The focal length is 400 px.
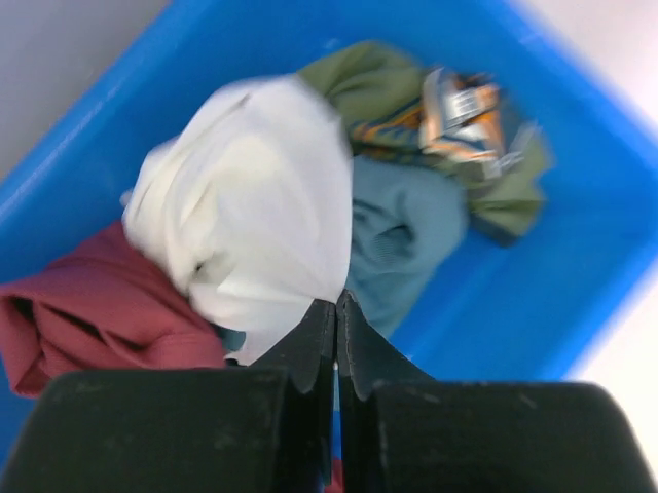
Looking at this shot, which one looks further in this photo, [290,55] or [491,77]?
[290,55]

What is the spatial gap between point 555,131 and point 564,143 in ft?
0.034

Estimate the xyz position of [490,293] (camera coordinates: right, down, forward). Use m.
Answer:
(0.125, 0.037, 0.321)

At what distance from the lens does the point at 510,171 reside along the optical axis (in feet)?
0.873

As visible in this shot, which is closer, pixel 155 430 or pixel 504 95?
pixel 155 430

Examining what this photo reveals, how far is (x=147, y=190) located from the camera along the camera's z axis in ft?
0.758

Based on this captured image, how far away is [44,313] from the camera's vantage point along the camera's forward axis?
225 millimetres

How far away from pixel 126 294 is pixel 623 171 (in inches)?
12.50

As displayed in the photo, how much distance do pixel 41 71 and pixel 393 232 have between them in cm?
29.0

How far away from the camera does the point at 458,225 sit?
0.251 metres

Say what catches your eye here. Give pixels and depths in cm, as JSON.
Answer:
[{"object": "maroon garment", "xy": [82, 328], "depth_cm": 23.6}, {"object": "blue bin", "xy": [576, 257], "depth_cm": 27.3}]

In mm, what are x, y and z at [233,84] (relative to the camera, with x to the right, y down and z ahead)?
(-71, -115, 283)

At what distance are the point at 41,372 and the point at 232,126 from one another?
18.4 centimetres

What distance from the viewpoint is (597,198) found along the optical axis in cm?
27.8

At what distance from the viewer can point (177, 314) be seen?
259 millimetres

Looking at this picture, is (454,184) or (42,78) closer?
(454,184)

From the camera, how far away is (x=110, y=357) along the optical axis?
0.241 meters

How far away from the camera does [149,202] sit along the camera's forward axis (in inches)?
9.21
